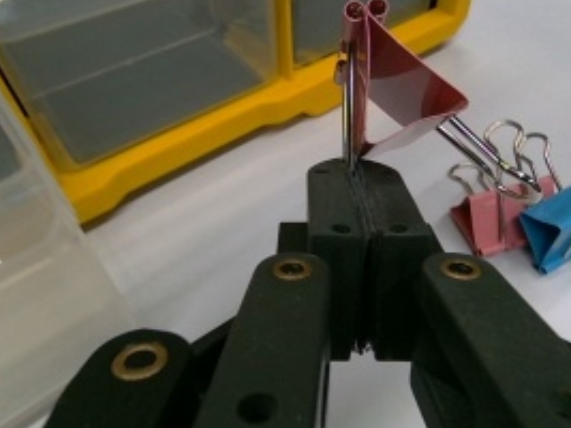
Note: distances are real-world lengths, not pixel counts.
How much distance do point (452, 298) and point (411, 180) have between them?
0.538 ft

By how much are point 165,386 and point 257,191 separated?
170mm

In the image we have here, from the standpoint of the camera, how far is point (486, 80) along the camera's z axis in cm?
27.5

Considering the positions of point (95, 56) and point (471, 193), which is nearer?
point (95, 56)

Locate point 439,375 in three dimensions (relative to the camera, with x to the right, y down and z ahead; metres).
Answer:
(0.025, 0.026, 0.073)

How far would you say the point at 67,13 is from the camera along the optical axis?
0.153m

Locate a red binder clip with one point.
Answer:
(405, 88)

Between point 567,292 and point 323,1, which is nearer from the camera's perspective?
point 567,292

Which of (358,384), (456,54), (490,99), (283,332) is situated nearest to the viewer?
(283,332)

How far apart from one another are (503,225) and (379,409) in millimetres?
92

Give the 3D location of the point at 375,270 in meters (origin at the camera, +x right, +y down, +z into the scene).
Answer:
(0.016, 0.010, 0.083)

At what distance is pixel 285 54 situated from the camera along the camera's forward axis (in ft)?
0.756

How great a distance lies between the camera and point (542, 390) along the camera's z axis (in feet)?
0.164

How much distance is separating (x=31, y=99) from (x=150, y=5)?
0.184 ft

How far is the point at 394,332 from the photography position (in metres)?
0.085

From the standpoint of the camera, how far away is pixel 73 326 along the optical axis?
185mm

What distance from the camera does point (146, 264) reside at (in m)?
0.202

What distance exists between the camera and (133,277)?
19.8 cm
